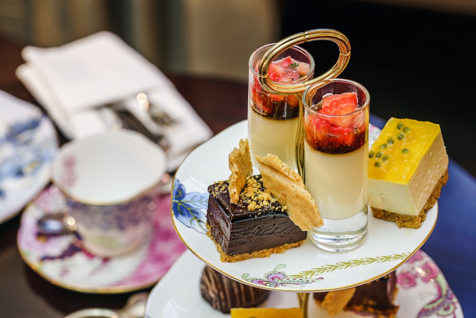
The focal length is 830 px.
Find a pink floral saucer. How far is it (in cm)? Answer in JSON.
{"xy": [88, 266], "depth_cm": 67.4}
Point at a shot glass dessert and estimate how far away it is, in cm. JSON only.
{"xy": [337, 160], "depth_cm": 44.8}
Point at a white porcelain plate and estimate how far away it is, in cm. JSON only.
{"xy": [293, 260], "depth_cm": 47.6}
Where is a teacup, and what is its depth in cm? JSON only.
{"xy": [111, 189], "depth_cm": 74.3}
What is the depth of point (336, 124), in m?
0.441
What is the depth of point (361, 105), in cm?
45.2
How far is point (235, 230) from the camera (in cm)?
46.6
